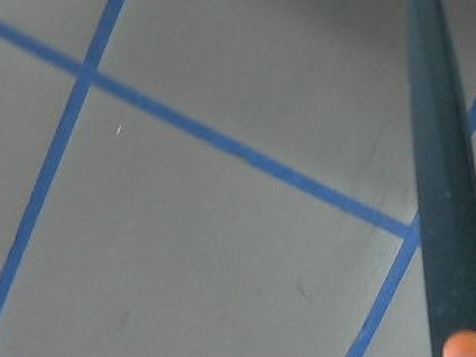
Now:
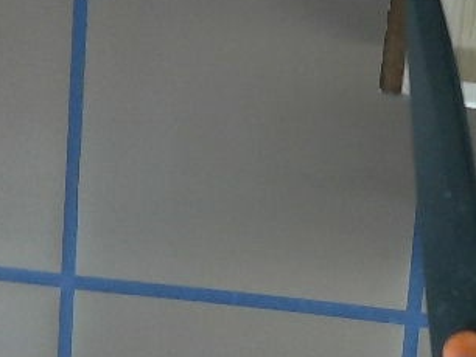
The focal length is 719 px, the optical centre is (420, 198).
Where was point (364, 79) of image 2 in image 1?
out of view
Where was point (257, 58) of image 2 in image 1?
out of view
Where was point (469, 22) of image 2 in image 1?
out of view
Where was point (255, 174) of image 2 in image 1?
out of view
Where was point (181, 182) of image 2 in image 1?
out of view
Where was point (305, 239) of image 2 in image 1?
out of view
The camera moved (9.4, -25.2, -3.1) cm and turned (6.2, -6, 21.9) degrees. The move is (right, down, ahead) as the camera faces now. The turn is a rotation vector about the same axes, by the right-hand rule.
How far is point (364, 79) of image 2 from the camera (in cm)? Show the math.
In image 1: out of view, so can't triangulate
Depth ≈ 46.8 cm
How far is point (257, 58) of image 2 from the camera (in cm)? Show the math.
In image 1: out of view, so can't triangulate
Depth ≈ 47.2 cm
